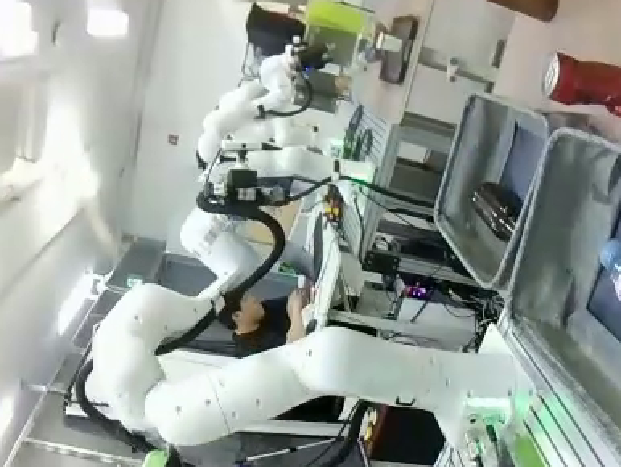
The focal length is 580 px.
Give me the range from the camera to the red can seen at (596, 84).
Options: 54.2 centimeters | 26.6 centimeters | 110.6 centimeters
54.2 centimeters
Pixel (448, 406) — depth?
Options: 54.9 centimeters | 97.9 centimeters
97.9 centimeters
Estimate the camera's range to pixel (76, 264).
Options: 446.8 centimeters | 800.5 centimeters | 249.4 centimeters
446.8 centimeters
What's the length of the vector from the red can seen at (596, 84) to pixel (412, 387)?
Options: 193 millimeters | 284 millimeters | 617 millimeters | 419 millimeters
617 millimeters
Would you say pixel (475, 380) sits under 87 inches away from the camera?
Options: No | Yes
Yes
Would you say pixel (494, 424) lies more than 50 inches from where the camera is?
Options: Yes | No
No
